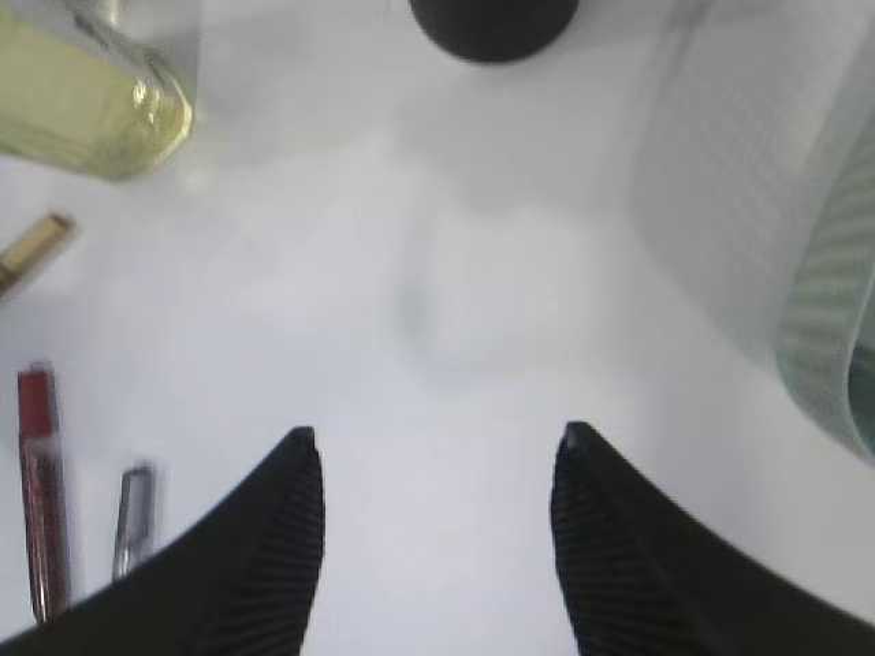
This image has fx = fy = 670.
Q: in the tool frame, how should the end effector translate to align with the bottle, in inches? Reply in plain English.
Lining up the fingers on the bottle means moving them 4.9 in to the left and 1.6 in up.

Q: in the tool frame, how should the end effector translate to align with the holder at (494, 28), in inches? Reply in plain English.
Lining up the fingers on the holder means moving them 1.1 in to the right and 2.4 in up.

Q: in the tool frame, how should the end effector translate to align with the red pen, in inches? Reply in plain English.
Lining up the fingers on the red pen means moving them 7.1 in to the left and 5.2 in down.

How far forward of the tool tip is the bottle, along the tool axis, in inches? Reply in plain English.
In the pointing direction, the distance still to close between the jaws and the bottle is 6.2 in.

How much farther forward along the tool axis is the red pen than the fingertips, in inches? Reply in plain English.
The approach depth from the fingertips to the red pen is about 6.3 in.

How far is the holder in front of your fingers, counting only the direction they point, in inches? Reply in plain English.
To be level with the holder, the gripper must still advance 7.4 in.

